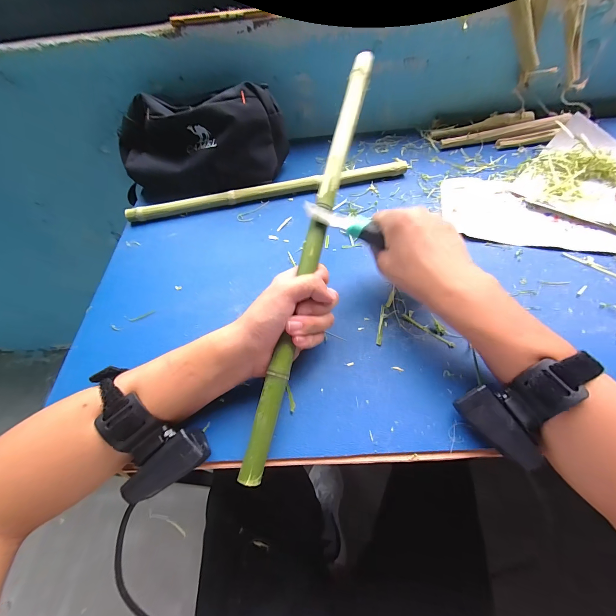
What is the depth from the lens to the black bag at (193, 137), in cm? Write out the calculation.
Opposite edges: (119, 154), (286, 133)
Physical size across the line of sight ~ 28.3 cm
Apparent size = sqrt((286 - 119)**2 + (154 - 133)**2) = 168 px
Focal length ~ 290 px
Depth = focal length * physical size / apparent size = 290 * 28.3 / 168 = 48.9 cm
